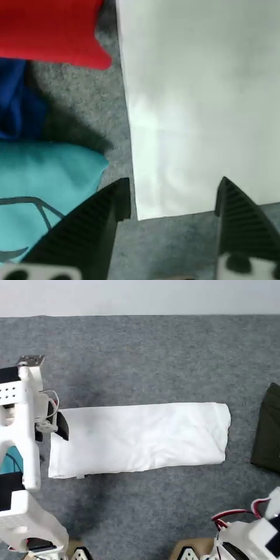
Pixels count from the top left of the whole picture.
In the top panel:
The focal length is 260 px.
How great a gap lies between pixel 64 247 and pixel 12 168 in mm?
72

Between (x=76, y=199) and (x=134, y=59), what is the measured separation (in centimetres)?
9.5

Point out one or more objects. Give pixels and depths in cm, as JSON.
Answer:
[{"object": "folded white shirt", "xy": [222, 87], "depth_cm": 17.0}, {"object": "teal shirt", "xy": [18, 175], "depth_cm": 14.3}]

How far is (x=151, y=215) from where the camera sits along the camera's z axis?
0.714ft

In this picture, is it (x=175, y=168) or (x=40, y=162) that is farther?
(x=175, y=168)

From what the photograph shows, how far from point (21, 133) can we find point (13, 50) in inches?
2.20

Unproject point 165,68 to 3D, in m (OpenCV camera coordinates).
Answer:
(0.016, -0.045, 0.164)

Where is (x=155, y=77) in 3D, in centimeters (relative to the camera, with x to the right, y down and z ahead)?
(1.0, -3.9, 16.6)

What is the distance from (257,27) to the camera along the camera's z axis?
154mm

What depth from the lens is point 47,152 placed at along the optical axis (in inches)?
6.06

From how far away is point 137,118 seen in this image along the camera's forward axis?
0.179 metres

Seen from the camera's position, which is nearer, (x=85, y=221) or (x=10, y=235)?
(x=85, y=221)

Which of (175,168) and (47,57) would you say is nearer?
(47,57)

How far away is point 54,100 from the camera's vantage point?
171 mm

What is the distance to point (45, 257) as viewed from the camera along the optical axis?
3.27 inches

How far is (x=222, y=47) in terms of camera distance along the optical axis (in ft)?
0.521

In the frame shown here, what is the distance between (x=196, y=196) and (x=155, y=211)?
3.6cm

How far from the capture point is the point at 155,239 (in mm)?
230
